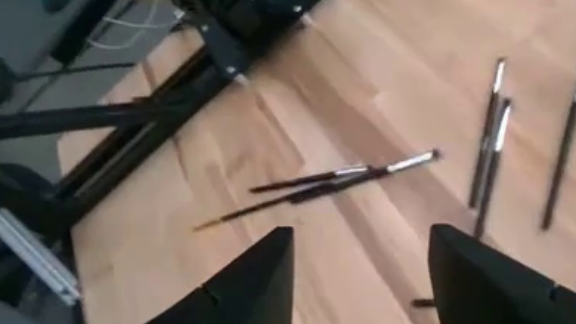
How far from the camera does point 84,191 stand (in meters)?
0.639

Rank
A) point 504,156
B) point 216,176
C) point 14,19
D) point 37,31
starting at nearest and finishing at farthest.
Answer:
point 504,156 < point 216,176 < point 37,31 < point 14,19

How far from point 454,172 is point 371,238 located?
89 millimetres

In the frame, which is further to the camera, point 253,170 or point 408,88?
point 253,170

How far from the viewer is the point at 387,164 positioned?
425 millimetres

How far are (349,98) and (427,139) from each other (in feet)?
0.337

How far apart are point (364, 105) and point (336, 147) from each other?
0.050 metres

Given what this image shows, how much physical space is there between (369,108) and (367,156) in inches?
2.04

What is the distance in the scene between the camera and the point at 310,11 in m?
0.577

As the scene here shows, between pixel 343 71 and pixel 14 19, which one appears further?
pixel 14 19

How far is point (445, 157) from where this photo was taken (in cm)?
39.7

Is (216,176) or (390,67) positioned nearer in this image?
(390,67)

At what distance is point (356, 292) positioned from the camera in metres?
0.391

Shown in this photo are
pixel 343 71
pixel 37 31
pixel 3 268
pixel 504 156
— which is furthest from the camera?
pixel 37 31

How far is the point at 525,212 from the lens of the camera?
13.48 inches

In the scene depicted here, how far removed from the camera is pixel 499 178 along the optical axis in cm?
36.4

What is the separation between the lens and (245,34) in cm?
56.7

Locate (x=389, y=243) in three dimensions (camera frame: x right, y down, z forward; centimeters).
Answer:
(8.5, 6.7, 39.3)

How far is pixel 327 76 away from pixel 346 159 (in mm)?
109

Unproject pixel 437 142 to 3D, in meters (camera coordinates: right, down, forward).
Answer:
(0.131, -0.017, 0.407)

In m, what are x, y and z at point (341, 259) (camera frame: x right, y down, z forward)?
(0.048, 0.084, 0.411)

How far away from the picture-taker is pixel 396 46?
47.9cm

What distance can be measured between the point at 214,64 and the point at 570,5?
38.7cm
